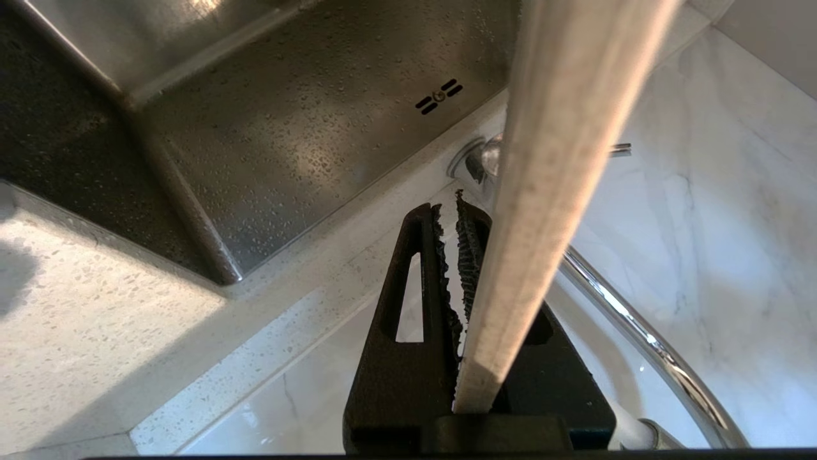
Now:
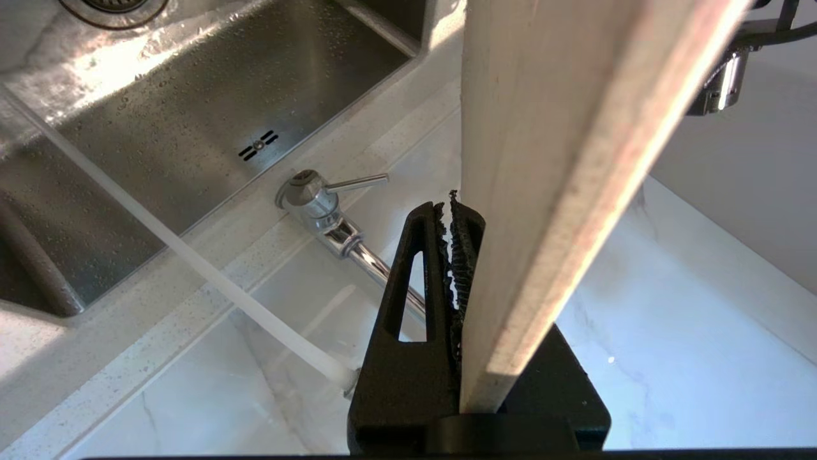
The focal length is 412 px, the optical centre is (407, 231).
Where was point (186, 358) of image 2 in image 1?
[331, 342]
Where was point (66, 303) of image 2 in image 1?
[223, 269]
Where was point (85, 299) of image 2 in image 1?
[242, 266]
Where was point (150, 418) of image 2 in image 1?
[292, 406]
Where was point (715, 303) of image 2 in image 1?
out of view
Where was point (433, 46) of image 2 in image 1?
out of view
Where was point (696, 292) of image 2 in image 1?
out of view
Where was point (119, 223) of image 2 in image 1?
[279, 178]
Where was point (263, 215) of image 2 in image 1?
[431, 183]
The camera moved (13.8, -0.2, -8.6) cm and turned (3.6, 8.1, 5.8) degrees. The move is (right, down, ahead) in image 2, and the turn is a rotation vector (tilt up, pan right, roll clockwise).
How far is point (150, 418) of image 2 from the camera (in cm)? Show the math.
In image 1: (292, 406)
Lens distortion: small
With the camera's turn undone = (292, 406) rotated by (-3.6, -8.1, -5.8) degrees = (243, 462)
Shift in x = 243 - 150 = 93 px
Pixels from centre = 243 - 407 = -164 px
Depth = (focal length × move right - pixels from centre × move ahead) / shift = (412 × 13.8 - (-164) × (-8.6)) / 93 = (5685.6 - 1410.4) / 93 = 4275.2 / 93 = 46.0 cm
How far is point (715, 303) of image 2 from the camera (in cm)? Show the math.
In image 1: out of view, so can't triangulate
Estimated depth ≈ 57.6 cm
